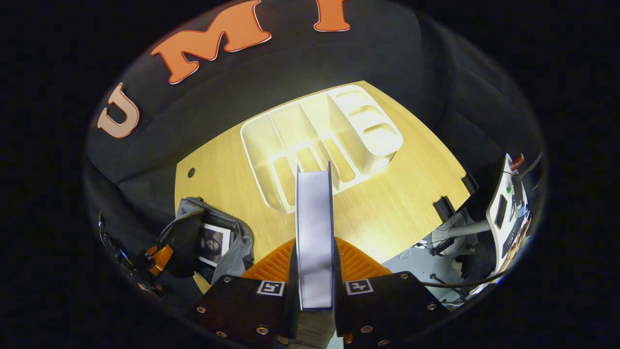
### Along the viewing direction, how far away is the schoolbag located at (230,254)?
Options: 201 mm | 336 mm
336 mm

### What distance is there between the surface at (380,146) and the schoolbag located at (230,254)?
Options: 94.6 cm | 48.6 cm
48.6 cm

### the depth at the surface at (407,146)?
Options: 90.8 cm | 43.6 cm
43.6 cm

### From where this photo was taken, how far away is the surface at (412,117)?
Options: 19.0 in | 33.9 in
19.0 in

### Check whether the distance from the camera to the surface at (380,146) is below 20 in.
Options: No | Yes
Yes

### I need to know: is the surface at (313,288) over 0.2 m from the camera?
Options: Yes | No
No

